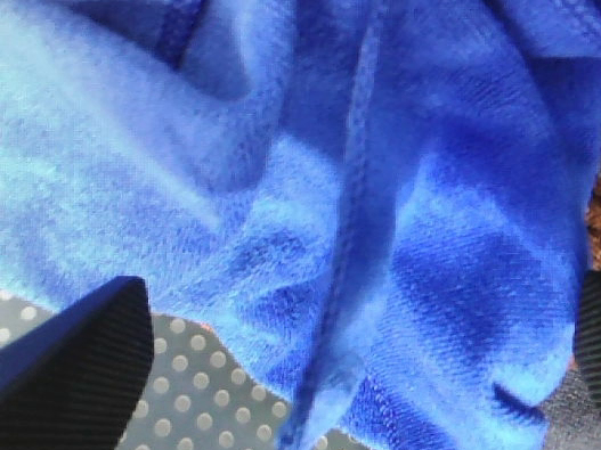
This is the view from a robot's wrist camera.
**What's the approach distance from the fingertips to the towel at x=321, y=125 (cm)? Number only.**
2.9

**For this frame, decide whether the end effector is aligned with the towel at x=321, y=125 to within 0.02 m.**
nope

